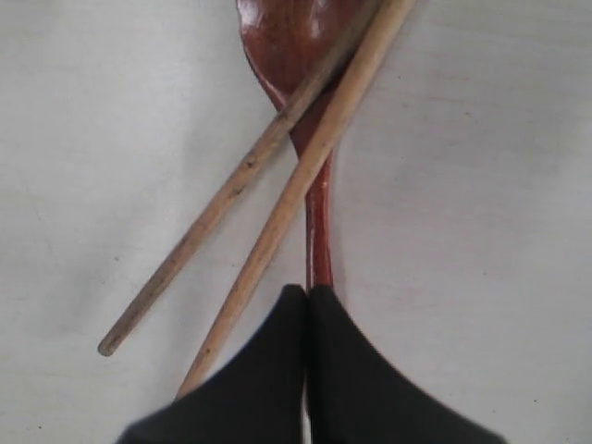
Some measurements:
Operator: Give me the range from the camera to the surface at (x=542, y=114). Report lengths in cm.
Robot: That's 14.7 centimetres.
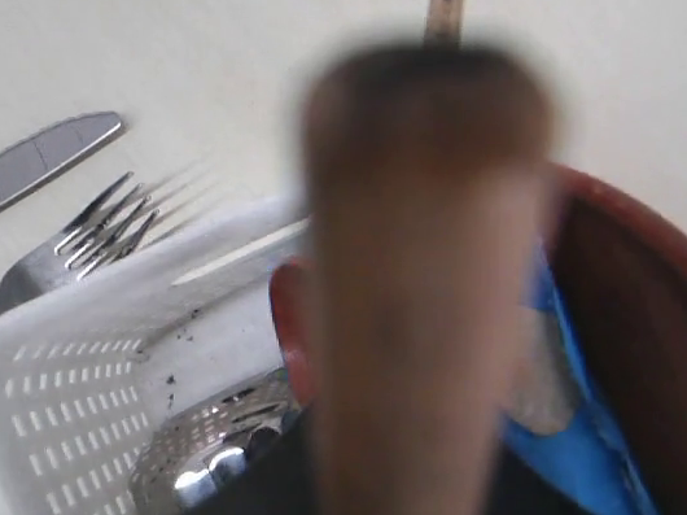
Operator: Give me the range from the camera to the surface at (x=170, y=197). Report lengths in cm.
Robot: That's 23.9 centimetres.
